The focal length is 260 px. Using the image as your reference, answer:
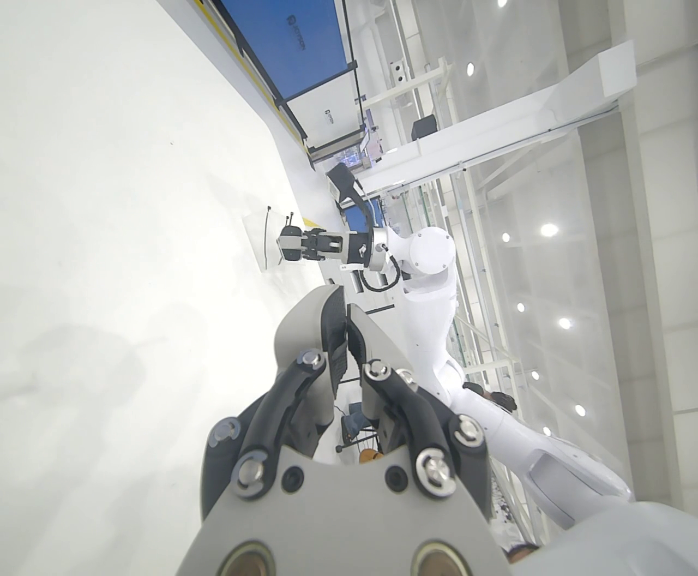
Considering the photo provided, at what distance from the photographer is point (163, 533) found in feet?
0.535

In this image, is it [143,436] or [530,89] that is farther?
[530,89]

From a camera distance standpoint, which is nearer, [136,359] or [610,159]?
[136,359]

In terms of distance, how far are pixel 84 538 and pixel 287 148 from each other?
3149 millimetres

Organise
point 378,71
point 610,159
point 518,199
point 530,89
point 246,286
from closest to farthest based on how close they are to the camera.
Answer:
point 246,286
point 610,159
point 530,89
point 518,199
point 378,71

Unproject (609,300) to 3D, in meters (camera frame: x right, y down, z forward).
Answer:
(2.901, -0.045, 2.625)

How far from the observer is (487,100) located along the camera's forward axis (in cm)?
330.2

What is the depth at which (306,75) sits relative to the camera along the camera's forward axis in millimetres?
2312

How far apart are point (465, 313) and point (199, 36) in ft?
17.708

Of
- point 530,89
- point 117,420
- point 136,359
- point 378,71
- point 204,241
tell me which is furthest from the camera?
point 378,71

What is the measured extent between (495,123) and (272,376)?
3564mm

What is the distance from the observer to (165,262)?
0.229 meters

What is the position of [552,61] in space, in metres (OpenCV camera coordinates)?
(2.094, -2.451, 2.358)

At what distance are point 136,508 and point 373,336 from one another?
7.61 inches

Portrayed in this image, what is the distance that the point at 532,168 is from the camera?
3137 mm

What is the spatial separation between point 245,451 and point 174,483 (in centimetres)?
18.3

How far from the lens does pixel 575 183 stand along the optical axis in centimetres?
264.2

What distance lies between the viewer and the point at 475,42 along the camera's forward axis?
10.413 feet

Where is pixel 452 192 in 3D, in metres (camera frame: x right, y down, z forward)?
(2.042, -2.118, 4.650)

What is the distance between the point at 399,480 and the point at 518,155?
4.495 m

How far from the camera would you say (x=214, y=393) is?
24.1 centimetres

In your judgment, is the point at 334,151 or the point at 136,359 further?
the point at 334,151

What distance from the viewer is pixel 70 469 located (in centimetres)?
12.8
